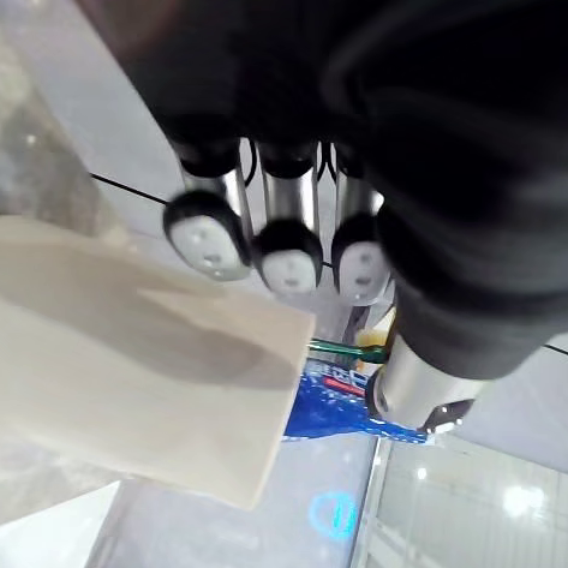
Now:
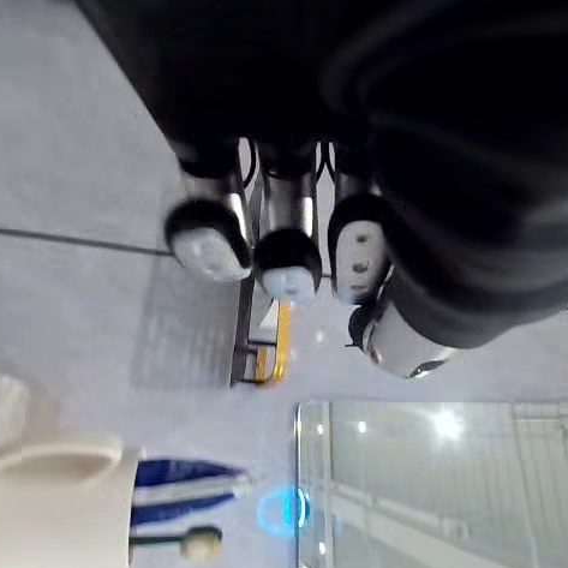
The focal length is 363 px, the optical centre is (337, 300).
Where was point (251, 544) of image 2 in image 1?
[299, 540]
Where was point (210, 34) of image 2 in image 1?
on the gripper
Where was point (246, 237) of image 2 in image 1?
on the gripper
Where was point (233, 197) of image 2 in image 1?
on the gripper
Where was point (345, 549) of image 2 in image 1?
out of view
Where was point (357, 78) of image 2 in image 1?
on the gripper
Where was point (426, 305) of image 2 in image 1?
on the gripper
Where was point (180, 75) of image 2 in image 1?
on the gripper
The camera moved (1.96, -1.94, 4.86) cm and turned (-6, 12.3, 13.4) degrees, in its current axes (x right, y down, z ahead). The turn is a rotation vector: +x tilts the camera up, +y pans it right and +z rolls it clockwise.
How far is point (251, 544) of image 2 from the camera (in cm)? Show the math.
Same point in image 1: (299, 540)
Lens distortion: small
Corrected for the turn = (299, 540) rotated by (6, -12.3, -13.4) degrees = (275, 506)
Shift in y = 506 - 544 = -38 px
Pixels from centre = 506 - 300 = 206 px
Depth = (focal length · move down - pixels from centre · move ahead) / shift = (363 · (-1.94) - 206 · 4.86) / (-38) = (-704.22 - 1001.16) / (-38) = -1705.38 / (-38) = 44.9 cm
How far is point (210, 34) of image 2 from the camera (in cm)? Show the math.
Same point in image 1: it moves with the camera, so can't triangulate
Depth ≈ 6.1 cm
